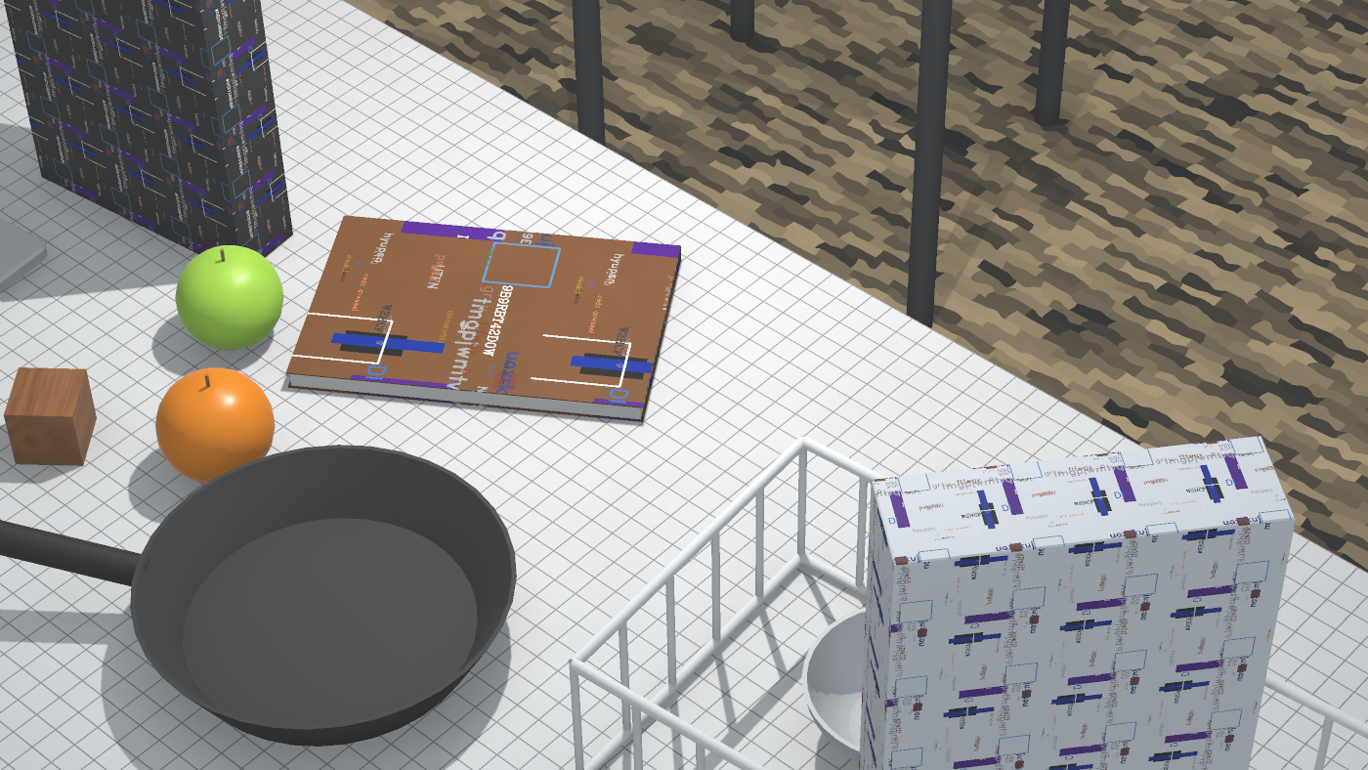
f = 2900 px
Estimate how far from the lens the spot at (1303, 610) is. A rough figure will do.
About 6 feet from the camera.

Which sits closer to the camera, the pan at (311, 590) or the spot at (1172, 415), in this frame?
Going with the pan at (311, 590).

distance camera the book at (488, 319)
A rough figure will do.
I'd estimate 7 feet.

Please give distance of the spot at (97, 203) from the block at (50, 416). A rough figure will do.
Approximately 1 foot.

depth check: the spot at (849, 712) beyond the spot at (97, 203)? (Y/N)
N

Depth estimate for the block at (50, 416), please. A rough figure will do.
Estimated at 6 feet.

